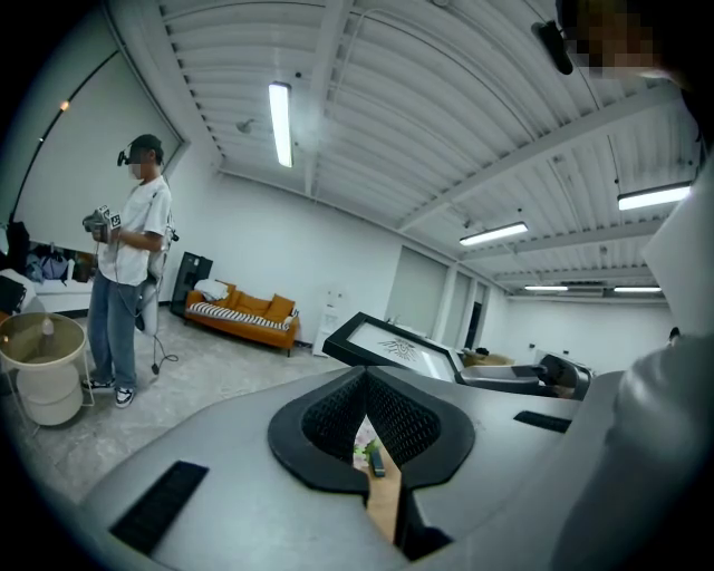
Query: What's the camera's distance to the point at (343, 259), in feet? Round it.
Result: The estimated depth of the point at (343, 259) from the camera is 10 ft.
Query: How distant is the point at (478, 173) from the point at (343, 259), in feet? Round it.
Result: The 3D distance between the point at (343, 259) and the point at (478, 173) comes to 8 ft.
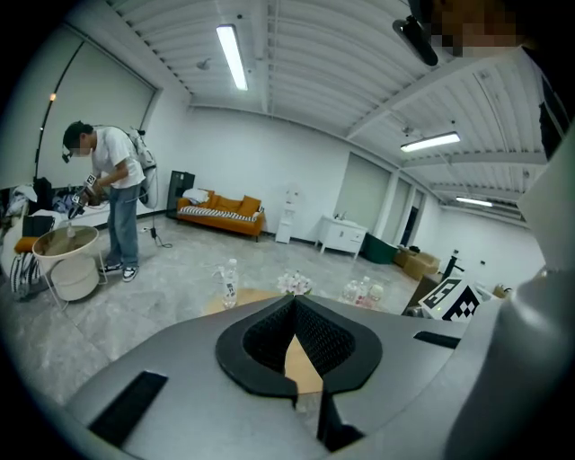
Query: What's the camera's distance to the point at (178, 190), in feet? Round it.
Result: The estimated depth of the point at (178, 190) from the camera is 8 ft.
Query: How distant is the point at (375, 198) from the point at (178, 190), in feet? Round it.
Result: The 3D distance between the point at (178, 190) and the point at (375, 198) comes to 16 ft.
